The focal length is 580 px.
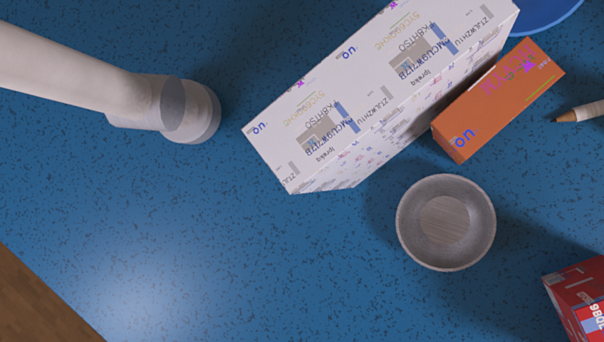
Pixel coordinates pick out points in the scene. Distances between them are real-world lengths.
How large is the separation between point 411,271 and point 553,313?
150 mm

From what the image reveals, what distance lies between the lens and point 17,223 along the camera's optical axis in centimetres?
75.0

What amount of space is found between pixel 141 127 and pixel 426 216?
0.313m

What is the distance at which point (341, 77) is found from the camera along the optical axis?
0.365 m

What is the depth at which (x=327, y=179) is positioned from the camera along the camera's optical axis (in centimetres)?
43.4

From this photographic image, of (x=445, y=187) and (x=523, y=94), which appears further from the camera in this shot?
(x=445, y=187)

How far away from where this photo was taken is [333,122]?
0.366 meters

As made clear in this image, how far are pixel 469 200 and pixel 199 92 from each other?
32.0 centimetres

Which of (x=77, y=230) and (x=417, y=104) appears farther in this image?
(x=77, y=230)

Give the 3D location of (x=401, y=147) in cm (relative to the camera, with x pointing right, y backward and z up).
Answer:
(10.4, -60.1, 2.5)

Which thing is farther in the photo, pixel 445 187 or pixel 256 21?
pixel 256 21

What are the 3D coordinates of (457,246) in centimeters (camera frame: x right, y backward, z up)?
(16.5, -61.1, -8.1)

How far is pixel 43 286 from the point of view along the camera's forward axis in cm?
162.6

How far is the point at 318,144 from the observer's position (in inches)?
14.49

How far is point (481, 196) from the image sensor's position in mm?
584

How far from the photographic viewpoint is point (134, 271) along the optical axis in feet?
2.326

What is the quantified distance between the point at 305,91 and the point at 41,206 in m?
0.511
